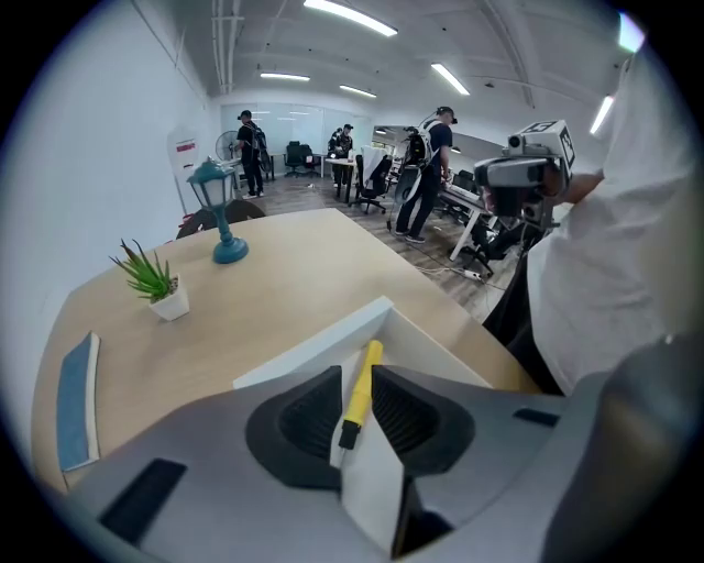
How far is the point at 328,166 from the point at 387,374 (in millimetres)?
5651

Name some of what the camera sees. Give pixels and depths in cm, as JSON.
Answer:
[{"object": "screwdriver", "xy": [362, 390], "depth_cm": 14.3}]

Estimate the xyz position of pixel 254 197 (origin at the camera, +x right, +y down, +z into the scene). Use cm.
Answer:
(-199.5, -166.7, 280.0)

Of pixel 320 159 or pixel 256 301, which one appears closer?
pixel 256 301

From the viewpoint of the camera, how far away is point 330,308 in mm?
243

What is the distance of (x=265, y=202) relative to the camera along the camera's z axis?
2614mm

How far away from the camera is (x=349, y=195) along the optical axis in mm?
2919

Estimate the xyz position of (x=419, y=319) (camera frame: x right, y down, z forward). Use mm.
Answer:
(102, 61, 249)

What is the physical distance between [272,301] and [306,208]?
270.3 cm

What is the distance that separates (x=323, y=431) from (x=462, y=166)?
5.584m

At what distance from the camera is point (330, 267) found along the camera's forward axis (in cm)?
31.4

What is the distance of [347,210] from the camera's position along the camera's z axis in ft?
8.568

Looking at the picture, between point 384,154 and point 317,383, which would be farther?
point 384,154

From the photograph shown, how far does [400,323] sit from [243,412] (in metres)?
0.161

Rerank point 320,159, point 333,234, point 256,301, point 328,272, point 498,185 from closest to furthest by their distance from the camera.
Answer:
point 498,185, point 256,301, point 328,272, point 333,234, point 320,159

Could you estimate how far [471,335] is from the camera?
235mm

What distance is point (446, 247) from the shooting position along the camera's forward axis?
6.705ft

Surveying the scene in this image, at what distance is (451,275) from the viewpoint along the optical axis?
5.159 feet
